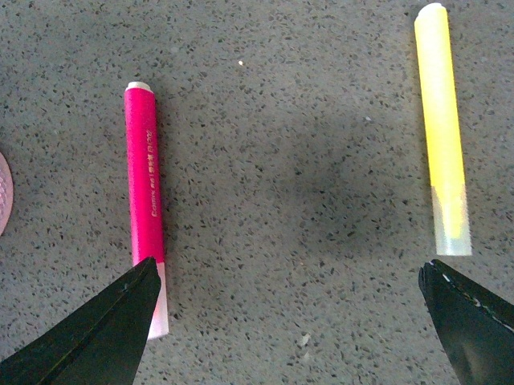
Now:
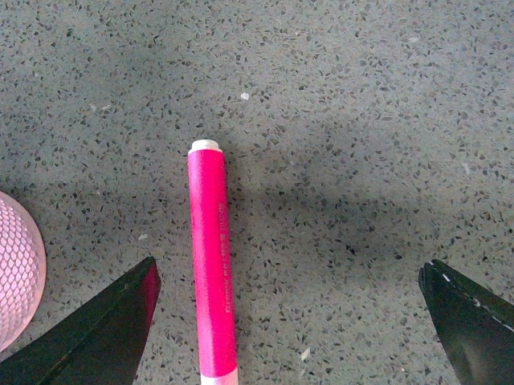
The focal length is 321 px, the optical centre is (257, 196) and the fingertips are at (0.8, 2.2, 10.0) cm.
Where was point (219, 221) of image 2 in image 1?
[147, 144]
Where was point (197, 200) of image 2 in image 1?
[128, 129]
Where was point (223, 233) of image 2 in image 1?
[151, 154]
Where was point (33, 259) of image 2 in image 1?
[1, 184]
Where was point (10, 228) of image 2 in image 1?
out of view
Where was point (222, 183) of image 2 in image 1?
[151, 116]
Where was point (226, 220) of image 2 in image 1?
[154, 145]
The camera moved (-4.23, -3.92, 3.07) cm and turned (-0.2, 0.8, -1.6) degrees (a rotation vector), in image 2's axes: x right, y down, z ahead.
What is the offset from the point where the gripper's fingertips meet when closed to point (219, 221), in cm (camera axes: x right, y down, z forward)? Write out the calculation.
Match in image 1: (147, 144)
Lens distortion: small
Corrected for the turn = (147, 144) rotated by (0.2, -0.8, 1.6) degrees = (143, 139)
Shift in y = 139 - 221 = -82 px
Pixels from centre = 139 - 196 = -57 px
Depth = (focal length * move down - pixels from centre * move ahead) / shift = (321 * (-3.92) - (-57) * 3.07) / (-82) = (-1258.32 - (-174.99)) / (-82) = -1083.33 / (-82) = 13.2 cm
Right of the camera = (x - centre x) * depth / focal length = (219 - 257) * 13.2 / 321 = -1.6 cm
Down from the camera = (y - centre y) * depth / focal length = (221 - 196) * 13.2 / 321 = 1.0 cm
Offset = (right, down, depth) - fingertips = (-1.6, 1.0, 13.2) - (0.8, 2.2, 10.0) = (-2.4, -1.2, 3.2) cm
If I closed now, would that point be between the fingertips? no
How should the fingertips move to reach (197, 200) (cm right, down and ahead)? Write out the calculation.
Match in image 1: (128, 129)
Lens distortion: small
Corrected for the turn = (128, 129) rotated by (0.2, -0.8, 1.6) degrees = (125, 124)
Shift in y = 124 - 200 = -76 px
Pixels from centre = 124 - 196 = -72 px
Depth = (focal length * move down - pixels from centre * move ahead) / shift = (321 * (-3.92) - (-72) * 3.07) / (-76) = (-1258.32 - (-221.04)) / (-76) = -1037.28 / (-76) = 13.6 cm
Right of the camera = (x - centre x) * depth / focal length = (197 - 257) * 13.6 / 321 = -2.5 cm
Down from the camera = (y - centre y) * depth / focal length = (200 - 196) * 13.6 / 321 = 0.2 cm
Offset = (right, down, depth) - fingertips = (-2.5, 0.2, 13.6) - (0.8, 2.2, 10.0) = (-3.3, -2.0, 3.6) cm
If I closed now, would that point be between the fingertips? no
